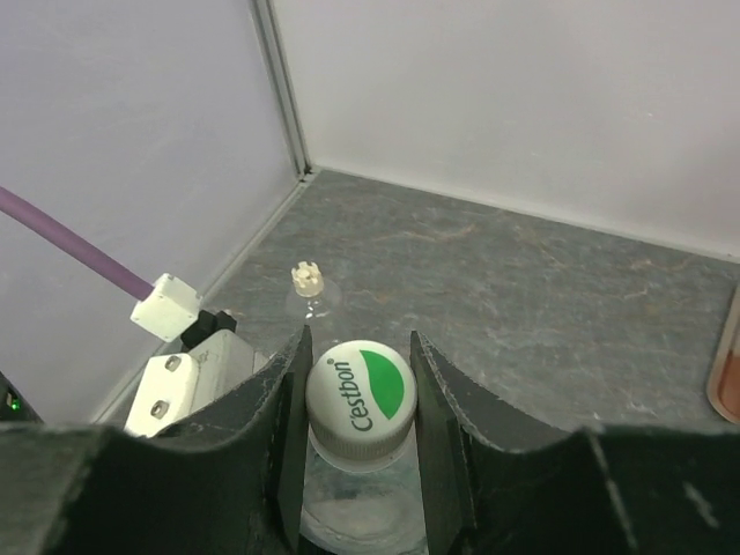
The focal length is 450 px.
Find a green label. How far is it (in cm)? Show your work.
Location: (386, 382)
Edge pixels: (379, 354), (394, 414)
Apparent size = √((394 − 379)² + (414 − 354)²) = 62 px
True size ≈ 1.8 cm
Depth = focal length × true size ÷ apparent size = 450 × 1.8 ÷ 62 = 13.1 cm
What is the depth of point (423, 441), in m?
0.111
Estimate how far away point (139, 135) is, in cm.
62.6
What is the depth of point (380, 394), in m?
0.123
